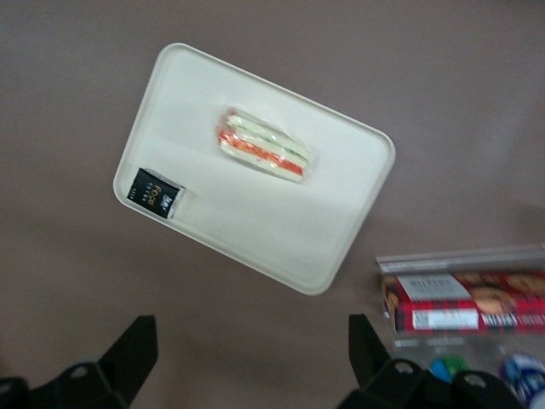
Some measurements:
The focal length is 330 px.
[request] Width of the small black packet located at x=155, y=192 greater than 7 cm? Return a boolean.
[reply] false
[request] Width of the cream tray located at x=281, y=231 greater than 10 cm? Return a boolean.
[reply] true
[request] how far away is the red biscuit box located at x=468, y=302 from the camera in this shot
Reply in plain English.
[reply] The range from the camera to the red biscuit box located at x=468, y=302 is 0.38 m.
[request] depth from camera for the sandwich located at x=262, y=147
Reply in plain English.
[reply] Along the camera's viewing axis, the sandwich located at x=262, y=147 is 0.44 m out.
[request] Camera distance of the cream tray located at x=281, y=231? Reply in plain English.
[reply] Along the camera's viewing axis, the cream tray located at x=281, y=231 is 0.51 m out.
